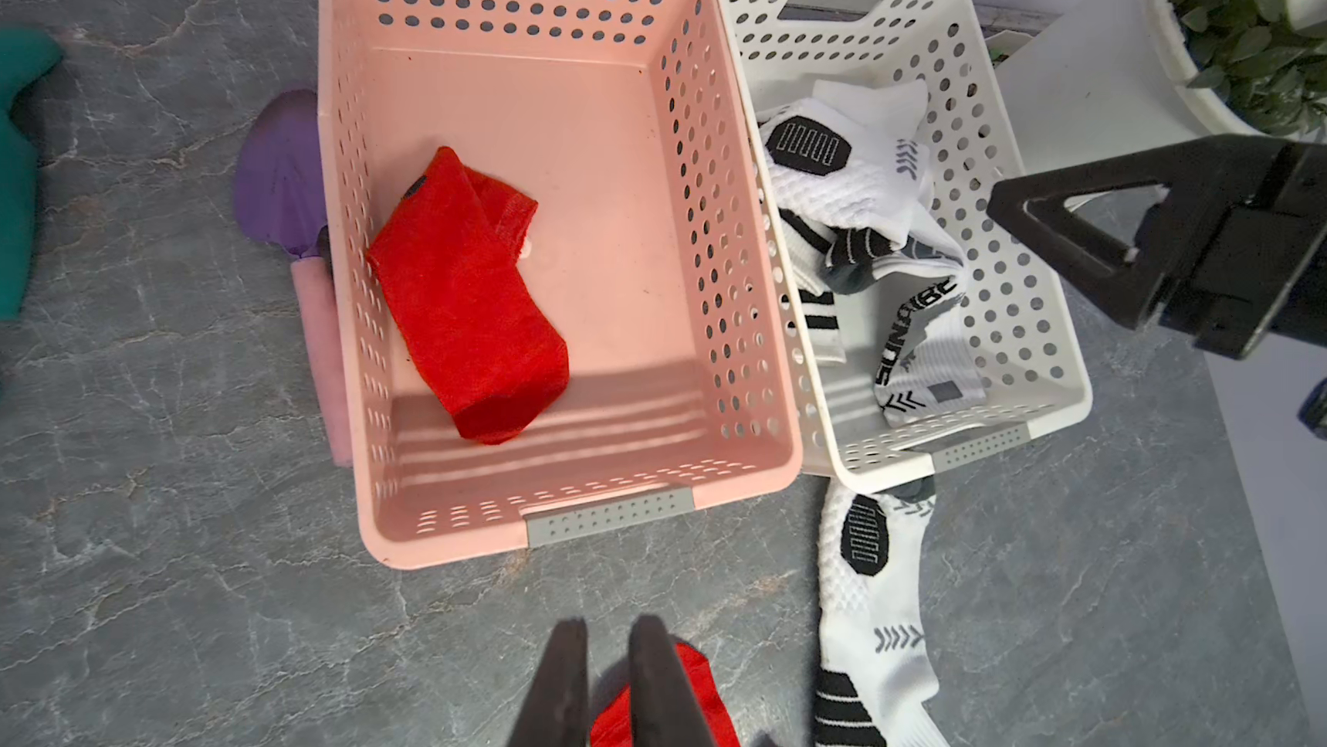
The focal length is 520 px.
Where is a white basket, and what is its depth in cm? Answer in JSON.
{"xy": [913, 37], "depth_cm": 39.3}
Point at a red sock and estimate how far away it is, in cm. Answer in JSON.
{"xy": [486, 349], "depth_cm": 28.8}
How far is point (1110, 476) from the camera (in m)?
0.443
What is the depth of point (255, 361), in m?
0.282
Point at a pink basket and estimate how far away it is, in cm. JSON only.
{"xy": [579, 92], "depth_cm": 35.8}
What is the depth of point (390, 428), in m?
0.281
